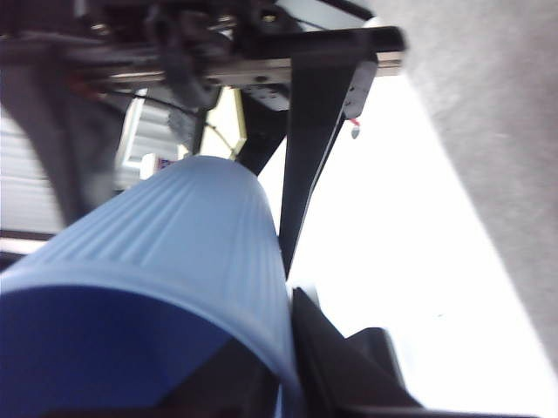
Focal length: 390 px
<question>I'd like the distance from the camera to the surface at (x=370, y=387).</question>
<answer>7.2 cm.</answer>
<question>Give the 3D distance separating the surface at (x=356, y=68) and the surface at (x=506, y=81).</question>
<answer>18.4 cm.</answer>
<question>How far apart, point to point, are the surface at (x=312, y=329) and the surface at (x=370, y=357)?</question>
<answer>24.9 cm.</answer>
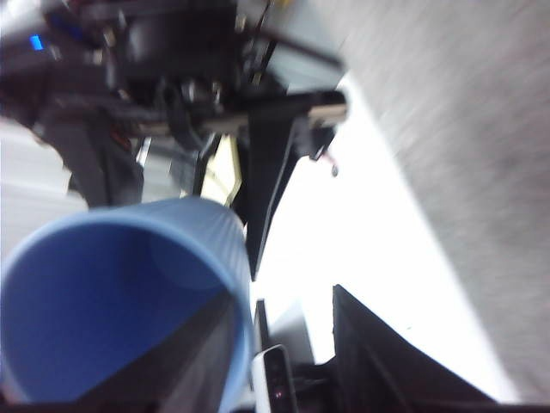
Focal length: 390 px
<question>I'd like the distance from the camera to the surface at (x=256, y=93).</question>
<answer>19.6 cm.</answer>
<question>Give the 3D distance separating the surface at (x=491, y=379) and the surface at (x=246, y=30).</question>
<answer>26.1 cm.</answer>
<question>How far apart, point to point, are the surface at (x=93, y=40) and the surface at (x=520, y=83)?</question>
<answer>26.9 cm.</answer>
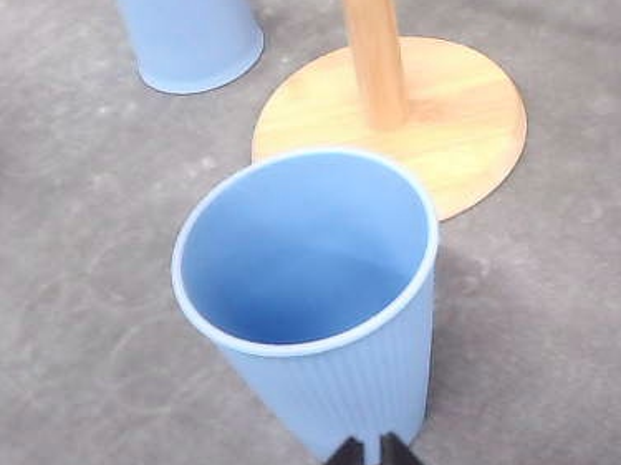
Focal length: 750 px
<question>I'd like the distance from the camera to the surface at (x=575, y=328).</question>
<answer>31.2 cm.</answer>
<question>Give the 3D distance separating the surface at (x=601, y=282) and the surface at (x=318, y=71).</question>
<answer>21.0 cm.</answer>
<question>How far apart, point to point, are the surface at (x=477, y=123) and the surface at (x=500, y=60)?</question>
<answer>7.2 cm.</answer>
